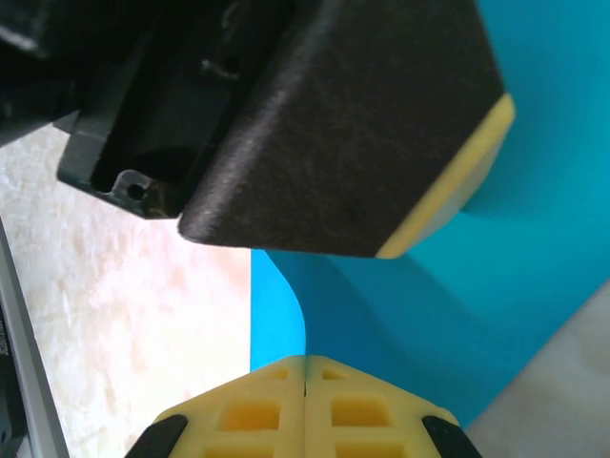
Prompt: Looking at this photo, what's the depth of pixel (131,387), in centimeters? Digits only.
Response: 19.9

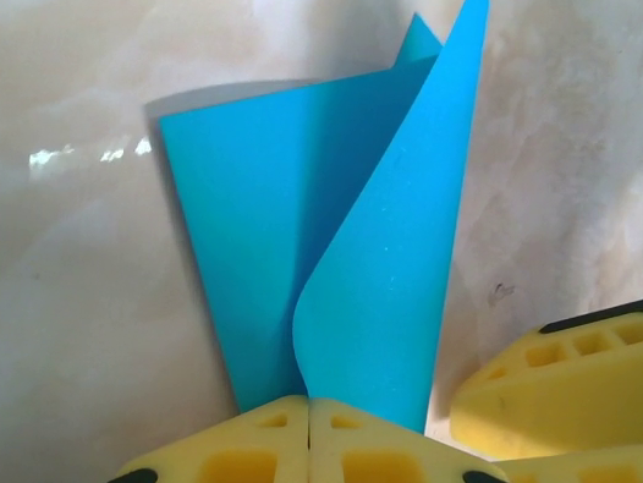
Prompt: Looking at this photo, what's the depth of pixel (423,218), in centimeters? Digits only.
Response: 10.5

